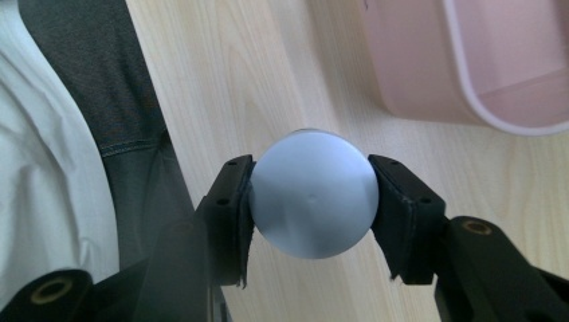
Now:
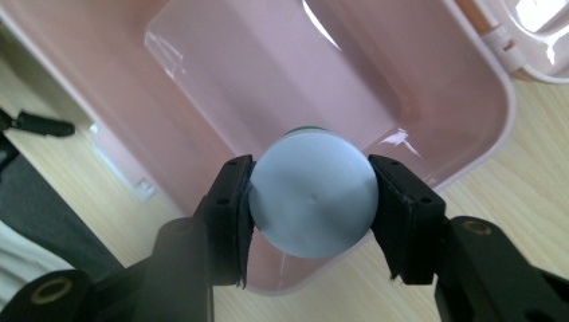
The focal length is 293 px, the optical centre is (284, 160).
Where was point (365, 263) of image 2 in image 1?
hidden
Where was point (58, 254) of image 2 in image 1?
[74, 96]
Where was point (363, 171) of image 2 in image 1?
moved
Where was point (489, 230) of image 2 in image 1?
on the gripper
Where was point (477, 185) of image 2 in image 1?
out of view
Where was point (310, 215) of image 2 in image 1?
moved
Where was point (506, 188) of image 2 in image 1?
out of view
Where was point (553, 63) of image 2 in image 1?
out of view
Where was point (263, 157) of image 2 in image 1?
moved
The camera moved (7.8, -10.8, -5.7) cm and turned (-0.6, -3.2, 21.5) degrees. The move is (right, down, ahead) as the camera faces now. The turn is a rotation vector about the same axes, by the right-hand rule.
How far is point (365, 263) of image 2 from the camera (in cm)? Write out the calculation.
In image 1: hidden, so can't triangulate
Depth ≈ 28.4 cm
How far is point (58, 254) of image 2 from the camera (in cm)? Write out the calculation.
In image 1: (74, 96)
Lens distortion: small
With the camera's turn undone = (74, 96) rotated by (0.6, 3.2, -21.5) degrees = (88, 171)
Disparity in y = 171 - 254 = -83 px
Pixels from centre = 171 - 160 = 11 px
Depth = (focal length × move down - pixels from centre × move ahead) / disparity = (293 × (-10.8) - 11 × (-5.7)) / (-83) = (-3164.4 - (-62.7)) / (-83) = -3101.7 / (-83) = 37.4 cm
